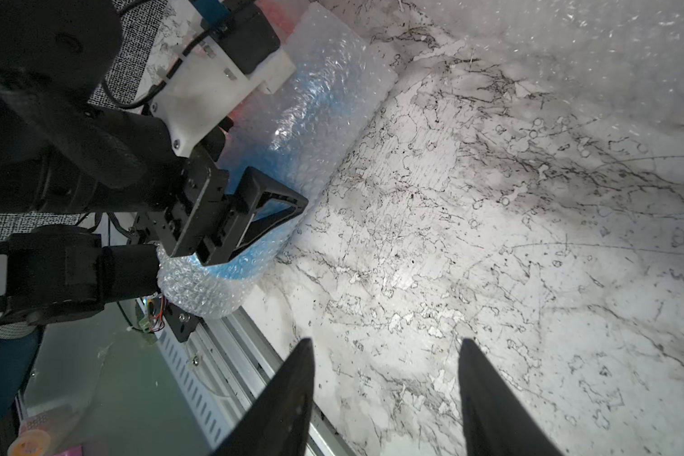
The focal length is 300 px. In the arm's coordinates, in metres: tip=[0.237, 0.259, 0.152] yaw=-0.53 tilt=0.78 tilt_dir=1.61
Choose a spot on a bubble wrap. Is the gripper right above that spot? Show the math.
Bubble wrap: pixel (296, 130)
Spot straight below the gripper: (482, 295)
Offset right in the picture: about -0.125 m
Offset up in the picture: about 0.114 m
Picture right, in the arm's axes = (cos(yaw), sin(yaw)) = (cos(-0.53), sin(-0.53)) = (0.863, -0.506)
Picture up, in the arm's axes = (-sin(yaw), cos(yaw)) = (0.506, 0.863)
Move = offset right * picture right + offset up * picture up = -0.125 * (0.863, -0.506) + 0.114 * (0.506, 0.863) = (-0.050, 0.162) m
Target = tip + move = (0.237, 0.259) + (-0.050, 0.162) = (0.187, 0.421) m
Distance to move = sqrt((-0.050)^2 + 0.162^2) = 0.170 m
Lined up (within 0.02 m)? 0.170 >= 0.02, so no
